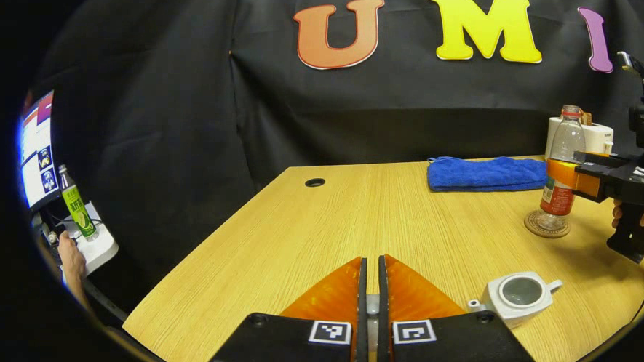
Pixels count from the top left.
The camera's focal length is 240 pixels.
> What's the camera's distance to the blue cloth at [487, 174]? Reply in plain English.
The blue cloth at [487, 174] lies at roughly 43.8 cm from the camera.
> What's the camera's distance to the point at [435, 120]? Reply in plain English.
The point at [435, 120] lies at roughly 60.2 cm from the camera.
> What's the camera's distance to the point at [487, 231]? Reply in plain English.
The point at [487, 231] lies at roughly 30.1 cm from the camera.
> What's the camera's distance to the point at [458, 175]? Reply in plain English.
The point at [458, 175] lies at roughly 47.0 cm from the camera.
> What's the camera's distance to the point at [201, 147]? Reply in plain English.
The point at [201, 147] lies at roughly 69.4 cm from the camera.
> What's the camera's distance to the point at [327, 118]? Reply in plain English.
The point at [327, 118] lies at roughly 71.6 cm from the camera.
